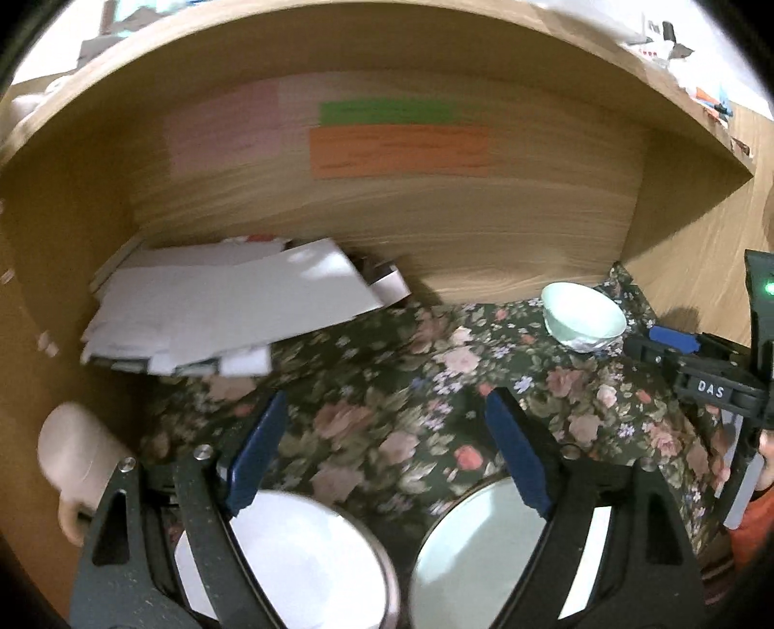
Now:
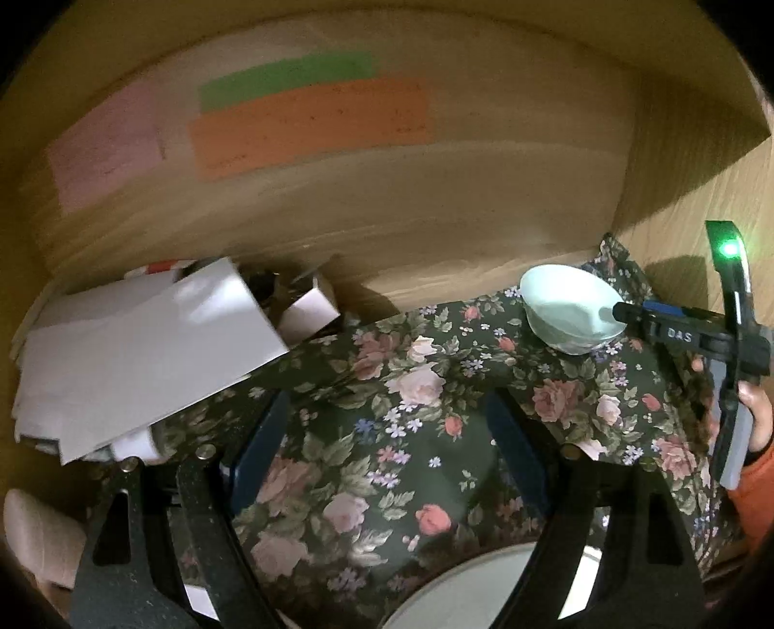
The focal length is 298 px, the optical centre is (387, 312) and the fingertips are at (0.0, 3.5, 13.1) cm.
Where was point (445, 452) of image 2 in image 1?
[479, 408]
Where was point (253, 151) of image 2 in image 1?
[357, 162]
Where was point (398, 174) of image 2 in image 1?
[462, 197]
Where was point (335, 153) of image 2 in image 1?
[418, 175]
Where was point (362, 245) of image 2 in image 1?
[426, 248]
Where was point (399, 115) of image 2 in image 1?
[469, 154]
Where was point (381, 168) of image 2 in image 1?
[450, 191]
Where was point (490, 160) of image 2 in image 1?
[530, 195]
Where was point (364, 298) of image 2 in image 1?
[421, 290]
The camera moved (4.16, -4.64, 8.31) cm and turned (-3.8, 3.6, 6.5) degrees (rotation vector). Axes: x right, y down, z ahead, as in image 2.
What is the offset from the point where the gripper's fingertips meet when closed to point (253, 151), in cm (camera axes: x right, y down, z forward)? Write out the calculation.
Same point in image 1: (357, 162)
Lens distortion: too large to triangulate
Depth by eye ≈ 20.5 cm
Right of the camera ≈ -11.2 cm
Down from the camera ≈ -13.5 cm
From the fingertips = (right, down, depth) - fingertips = (-11.2, -13.5, 20.5) - (0.0, 3.5, 13.1) = (-11.2, -17.0, 7.4) cm
Between the fingers? no
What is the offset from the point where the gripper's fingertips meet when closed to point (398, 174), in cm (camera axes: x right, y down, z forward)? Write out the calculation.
Same point in image 1: (462, 197)
Lens distortion: too large to triangulate
Depth by eye ≈ 25.5 cm
Right of the camera ≈ 1.0 cm
Down from the camera ≈ -12.8 cm
From the fingertips = (right, down, depth) - fingertips = (1.0, -12.8, 25.5) - (0.0, 3.5, 13.1) = (1.0, -16.3, 12.4) cm
Between the fingers? no
